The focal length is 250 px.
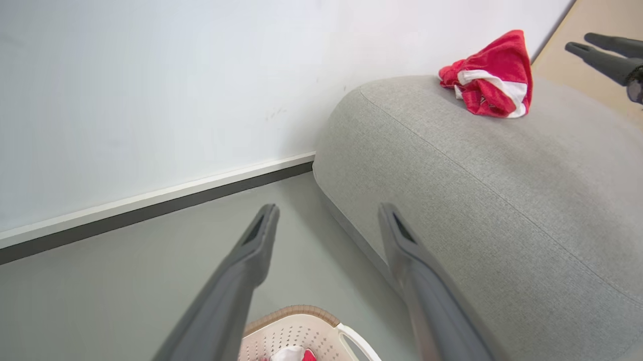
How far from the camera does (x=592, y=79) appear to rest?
3.139ft

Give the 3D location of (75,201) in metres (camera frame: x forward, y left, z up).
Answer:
(0.399, 0.405, -0.047)

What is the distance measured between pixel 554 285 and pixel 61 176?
66.4cm

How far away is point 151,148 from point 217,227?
0.199 metres

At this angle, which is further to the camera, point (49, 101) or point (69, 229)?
point (69, 229)

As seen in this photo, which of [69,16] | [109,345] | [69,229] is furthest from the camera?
[69,229]

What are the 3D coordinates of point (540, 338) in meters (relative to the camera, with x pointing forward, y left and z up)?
(0.269, -0.256, -0.190)

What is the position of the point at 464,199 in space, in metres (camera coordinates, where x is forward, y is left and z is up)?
(0.312, -0.185, -0.033)

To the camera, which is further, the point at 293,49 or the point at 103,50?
the point at 293,49

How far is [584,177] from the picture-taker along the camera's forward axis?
0.314m

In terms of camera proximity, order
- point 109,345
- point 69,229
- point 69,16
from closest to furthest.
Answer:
point 69,16
point 109,345
point 69,229

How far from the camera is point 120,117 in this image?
358 millimetres

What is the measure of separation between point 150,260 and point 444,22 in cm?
88.3

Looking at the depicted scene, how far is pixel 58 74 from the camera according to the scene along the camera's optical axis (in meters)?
0.285

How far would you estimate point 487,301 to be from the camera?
1.005 feet

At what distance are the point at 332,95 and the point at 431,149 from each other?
31.4cm

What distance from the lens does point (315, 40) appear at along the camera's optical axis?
1.536 feet

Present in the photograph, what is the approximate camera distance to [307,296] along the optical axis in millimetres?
453

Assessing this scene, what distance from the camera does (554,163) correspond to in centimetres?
32.4

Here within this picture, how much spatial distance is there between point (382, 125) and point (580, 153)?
0.298 m

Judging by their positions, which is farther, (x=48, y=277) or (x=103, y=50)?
(x=48, y=277)

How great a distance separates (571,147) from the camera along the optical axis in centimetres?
35.9

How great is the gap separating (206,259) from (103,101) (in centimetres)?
30.6
